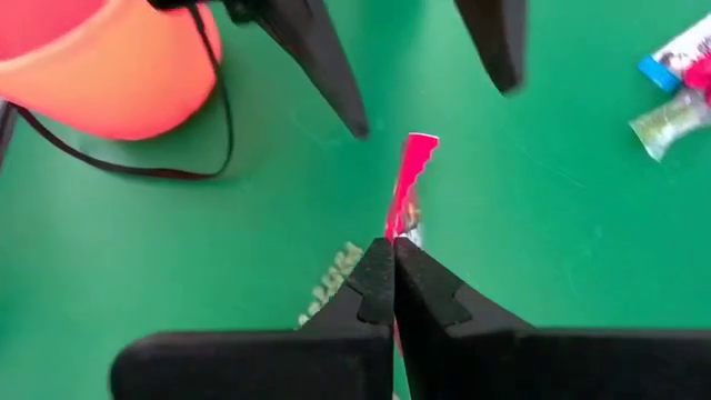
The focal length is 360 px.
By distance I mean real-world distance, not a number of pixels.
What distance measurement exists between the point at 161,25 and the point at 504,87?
210 millimetres

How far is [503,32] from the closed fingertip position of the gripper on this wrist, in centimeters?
8.9

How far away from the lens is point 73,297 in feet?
0.96

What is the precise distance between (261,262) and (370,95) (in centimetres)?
17.1

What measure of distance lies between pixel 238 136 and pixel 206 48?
0.07 meters

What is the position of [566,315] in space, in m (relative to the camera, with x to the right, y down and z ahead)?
(0.155, 0.086, 0.263)

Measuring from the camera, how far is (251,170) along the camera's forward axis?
0.31m

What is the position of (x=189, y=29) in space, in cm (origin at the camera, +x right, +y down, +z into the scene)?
(-11.5, -11.8, 25.1)

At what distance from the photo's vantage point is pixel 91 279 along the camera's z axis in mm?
296

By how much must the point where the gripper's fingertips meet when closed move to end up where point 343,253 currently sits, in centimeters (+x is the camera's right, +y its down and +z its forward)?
(-1.9, 2.5, 17.4)

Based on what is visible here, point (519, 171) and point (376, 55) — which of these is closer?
point (519, 171)

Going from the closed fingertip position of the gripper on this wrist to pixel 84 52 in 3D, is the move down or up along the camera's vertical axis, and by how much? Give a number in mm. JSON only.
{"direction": "up", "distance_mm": 99}

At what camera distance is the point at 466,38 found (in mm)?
327

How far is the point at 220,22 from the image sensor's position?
0.35 m

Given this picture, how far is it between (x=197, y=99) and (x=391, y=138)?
0.545 ft

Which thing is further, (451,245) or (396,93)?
(396,93)

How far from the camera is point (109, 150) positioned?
12.77 inches

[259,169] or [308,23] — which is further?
[259,169]

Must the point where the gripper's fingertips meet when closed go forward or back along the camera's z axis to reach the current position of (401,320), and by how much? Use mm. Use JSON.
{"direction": "back", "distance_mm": 21}

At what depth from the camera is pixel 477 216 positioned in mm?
286

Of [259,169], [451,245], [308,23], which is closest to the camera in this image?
[308,23]

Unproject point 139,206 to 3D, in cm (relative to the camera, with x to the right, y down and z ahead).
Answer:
(-18.5, 0.7, 30.9)

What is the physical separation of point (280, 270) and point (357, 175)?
3.90 inches

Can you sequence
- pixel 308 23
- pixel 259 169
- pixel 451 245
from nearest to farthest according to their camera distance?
pixel 308 23 → pixel 451 245 → pixel 259 169

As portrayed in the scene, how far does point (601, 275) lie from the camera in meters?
0.27

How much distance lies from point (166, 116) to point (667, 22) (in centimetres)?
43.6

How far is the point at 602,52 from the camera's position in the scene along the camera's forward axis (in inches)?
12.33
